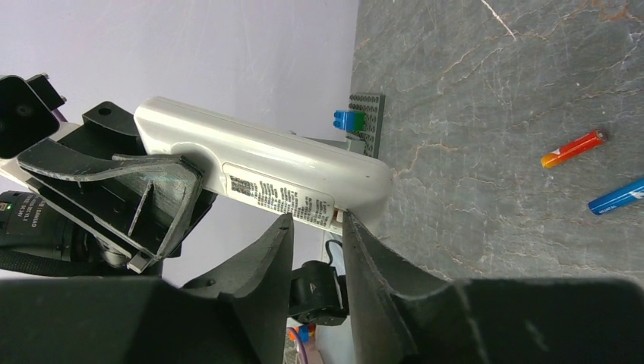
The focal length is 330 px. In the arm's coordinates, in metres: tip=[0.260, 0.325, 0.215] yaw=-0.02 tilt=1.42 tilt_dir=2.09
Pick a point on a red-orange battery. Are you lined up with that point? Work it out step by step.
Red-orange battery: pixel (593, 139)
Spot straight below the gripper: (626, 220)
Error right in the image: about -0.006 m
Error up in the image: about 0.054 m
Image right, in the arm's axes = (cos(yaw), sin(yaw)) = (cos(-0.02), sin(-0.02)) = (1.000, -0.020)
Image up, in the arm's axes = (-sin(yaw), cos(yaw)) = (0.020, 1.000)
Move = error right * image right + error up * image up = -0.006 * (1.000, -0.020) + 0.054 * (0.020, 1.000) = (-0.005, 0.054) m
Target = tip + move = (0.260, 0.325) + (-0.005, 0.054) = (0.255, 0.379) m
Length of the move = sqrt((-0.005)^2 + 0.054^2) = 0.054 m
Lined up (within 0.02 m)? 0.054 >= 0.02, so no
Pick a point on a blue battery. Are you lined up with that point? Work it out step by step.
Blue battery: pixel (629, 193)
Spot straight below the gripper: (626, 220)
Error right in the image: about 0.009 m
Error up in the image: about 0.016 m
Image right, in the arm's axes = (cos(yaw), sin(yaw)) = (cos(-0.02), sin(-0.02)) = (1.000, -0.020)
Image up, in the arm's axes = (-sin(yaw), cos(yaw)) = (0.020, 1.000)
Move = error right * image right + error up * image up = 0.009 * (1.000, -0.020) + 0.016 * (0.020, 1.000) = (0.009, 0.016) m
Target = tip + move = (0.260, 0.325) + (0.009, 0.016) = (0.269, 0.341) m
Length of the move = sqrt(0.009^2 + 0.016^2) = 0.018 m
Lined up (within 0.02 m)? 0.018 < 0.02, so yes
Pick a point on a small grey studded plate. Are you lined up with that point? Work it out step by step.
Small grey studded plate: pixel (367, 102)
Spot straight below the gripper: (626, 220)
Error right in the image: about -0.347 m
Error up in the image: about 0.206 m
Image right, in the arm's axes = (cos(yaw), sin(yaw)) = (cos(-0.02), sin(-0.02)) = (1.000, -0.020)
Image up, in the arm's axes = (-sin(yaw), cos(yaw)) = (0.020, 1.000)
Move = error right * image right + error up * image up = -0.347 * (1.000, -0.020) + 0.206 * (0.020, 1.000) = (-0.343, 0.213) m
Target = tip + move = (0.260, 0.325) + (-0.343, 0.213) = (-0.083, 0.538) m
Length of the move = sqrt((-0.343)^2 + 0.213^2) = 0.404 m
Lined up (within 0.02 m)? 0.404 >= 0.02, so no
